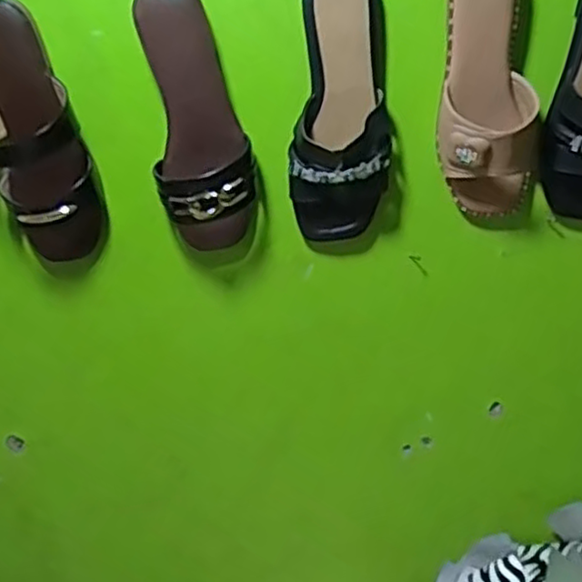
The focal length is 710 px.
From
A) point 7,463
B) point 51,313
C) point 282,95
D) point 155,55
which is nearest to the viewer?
point 155,55

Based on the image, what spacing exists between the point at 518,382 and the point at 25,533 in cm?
62.4

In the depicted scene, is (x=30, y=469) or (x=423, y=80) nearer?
(x=423, y=80)

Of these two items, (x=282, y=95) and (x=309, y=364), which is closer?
(x=282, y=95)

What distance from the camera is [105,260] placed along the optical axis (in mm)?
722

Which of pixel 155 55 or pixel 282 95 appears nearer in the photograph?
pixel 155 55

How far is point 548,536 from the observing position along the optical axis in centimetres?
91.0

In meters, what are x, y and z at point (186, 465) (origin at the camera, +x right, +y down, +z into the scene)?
(-0.122, 0.204, 0.834)

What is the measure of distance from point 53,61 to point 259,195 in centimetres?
21.7

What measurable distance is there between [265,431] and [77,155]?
1.219ft

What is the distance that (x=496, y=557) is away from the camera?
902mm

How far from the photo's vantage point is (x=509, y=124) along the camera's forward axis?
65.3cm

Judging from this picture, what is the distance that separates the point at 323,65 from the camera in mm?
625

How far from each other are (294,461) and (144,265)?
0.976 ft

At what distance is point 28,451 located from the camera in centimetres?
84.1

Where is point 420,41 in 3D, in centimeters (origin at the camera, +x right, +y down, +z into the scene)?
(12.0, -23.0, 65.4)

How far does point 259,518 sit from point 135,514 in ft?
0.50

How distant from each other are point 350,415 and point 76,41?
0.48m

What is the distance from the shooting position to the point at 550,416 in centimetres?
82.9

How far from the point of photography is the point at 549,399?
81.9 centimetres

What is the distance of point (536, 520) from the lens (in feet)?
2.97

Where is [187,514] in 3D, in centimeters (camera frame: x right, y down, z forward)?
(-12.6, 27.3, 87.1)

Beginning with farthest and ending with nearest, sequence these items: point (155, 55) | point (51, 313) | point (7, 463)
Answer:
1. point (7, 463)
2. point (51, 313)
3. point (155, 55)
